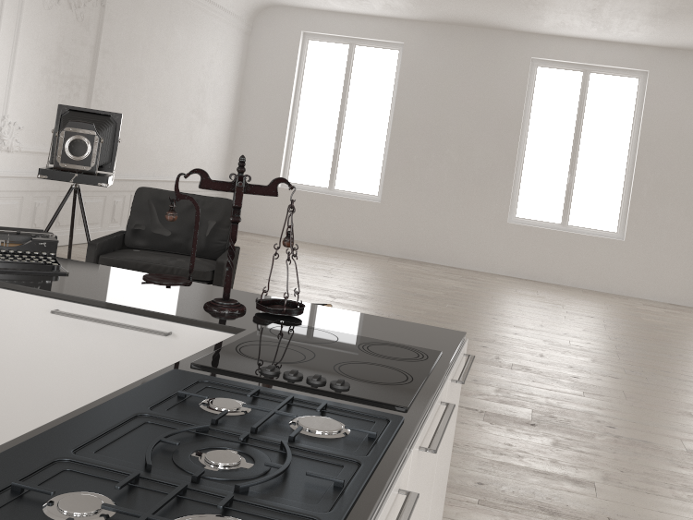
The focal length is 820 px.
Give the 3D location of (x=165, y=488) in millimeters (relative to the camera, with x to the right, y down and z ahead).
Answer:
(-261, 327, 1245)

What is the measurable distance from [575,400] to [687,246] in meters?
7.43

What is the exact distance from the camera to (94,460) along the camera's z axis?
1300mm

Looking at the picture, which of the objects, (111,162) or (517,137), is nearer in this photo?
(111,162)

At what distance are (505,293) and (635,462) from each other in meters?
6.22

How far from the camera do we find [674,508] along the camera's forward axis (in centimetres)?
398

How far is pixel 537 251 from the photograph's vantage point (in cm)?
1267

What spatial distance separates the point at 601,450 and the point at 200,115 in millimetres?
8936

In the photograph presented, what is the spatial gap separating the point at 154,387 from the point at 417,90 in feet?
38.3

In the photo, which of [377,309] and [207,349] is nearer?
[207,349]

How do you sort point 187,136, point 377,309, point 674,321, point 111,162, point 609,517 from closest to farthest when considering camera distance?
point 609,517 → point 111,162 → point 377,309 → point 674,321 → point 187,136

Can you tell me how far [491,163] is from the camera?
1273 centimetres

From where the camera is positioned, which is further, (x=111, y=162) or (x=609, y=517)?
(x=111, y=162)

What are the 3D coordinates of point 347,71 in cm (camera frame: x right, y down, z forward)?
(2, -311, 1328)

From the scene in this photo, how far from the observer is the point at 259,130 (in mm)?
13571

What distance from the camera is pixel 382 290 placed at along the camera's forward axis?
31.0 ft

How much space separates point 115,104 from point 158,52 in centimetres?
119

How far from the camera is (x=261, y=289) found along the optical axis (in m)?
8.36

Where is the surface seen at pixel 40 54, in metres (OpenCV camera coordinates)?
(-3.12, -2.08, 8.24)

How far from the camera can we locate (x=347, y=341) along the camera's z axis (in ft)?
7.75

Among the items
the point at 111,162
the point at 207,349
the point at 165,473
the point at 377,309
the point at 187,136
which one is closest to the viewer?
the point at 165,473

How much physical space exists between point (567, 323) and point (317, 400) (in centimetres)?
764

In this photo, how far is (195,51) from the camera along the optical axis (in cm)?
1162
